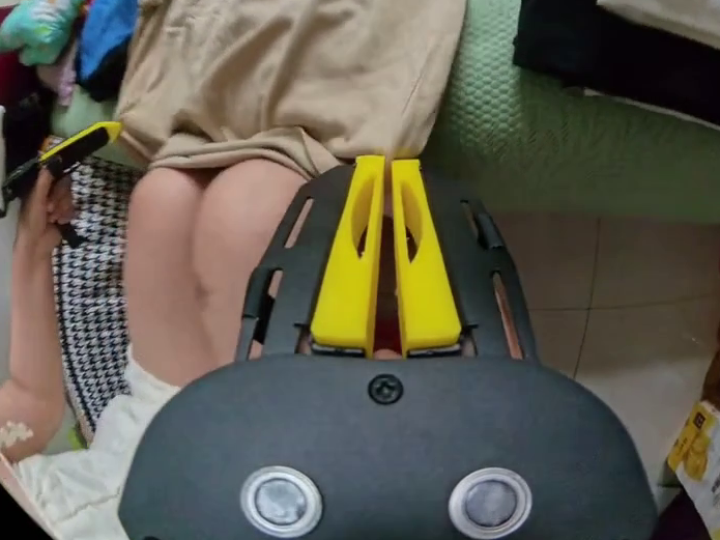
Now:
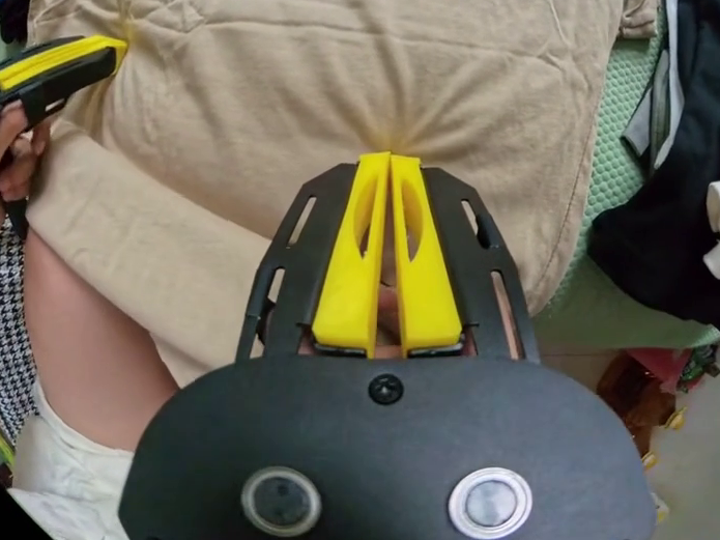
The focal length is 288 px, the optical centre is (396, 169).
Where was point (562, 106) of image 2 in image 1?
out of view
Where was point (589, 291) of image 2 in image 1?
[549, 110]
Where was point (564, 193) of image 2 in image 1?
[474, 33]
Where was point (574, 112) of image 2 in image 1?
out of view
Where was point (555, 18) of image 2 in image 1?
out of view
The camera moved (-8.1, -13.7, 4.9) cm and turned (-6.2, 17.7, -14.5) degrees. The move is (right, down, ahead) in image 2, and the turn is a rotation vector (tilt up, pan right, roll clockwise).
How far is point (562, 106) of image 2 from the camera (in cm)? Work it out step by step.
Same point in image 1: out of view, so can't triangulate
Depth ≈ 16.8 cm
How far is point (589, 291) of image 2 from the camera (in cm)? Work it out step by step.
Same point in image 1: (549, 110)
Lens distortion: too large to triangulate
Depth ≈ 17.6 cm
